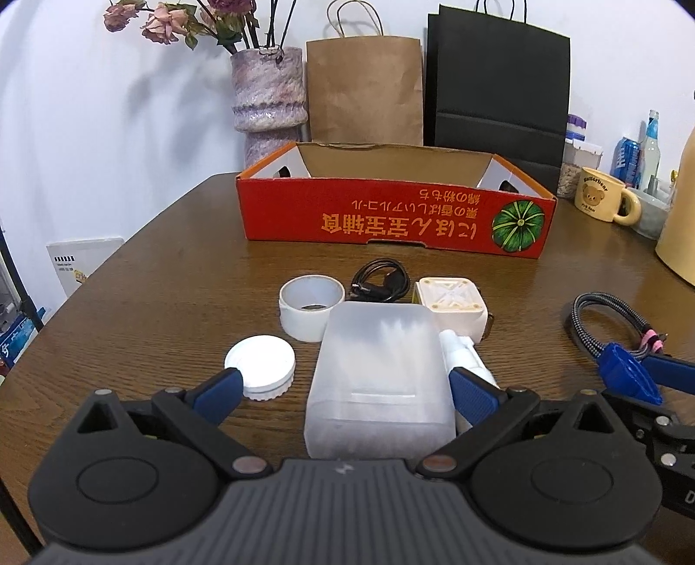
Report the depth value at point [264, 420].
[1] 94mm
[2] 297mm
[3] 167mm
[3] 167mm
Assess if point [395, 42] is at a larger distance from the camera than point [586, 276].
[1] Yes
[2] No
[1] Yes
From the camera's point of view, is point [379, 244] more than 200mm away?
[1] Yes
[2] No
[1] Yes
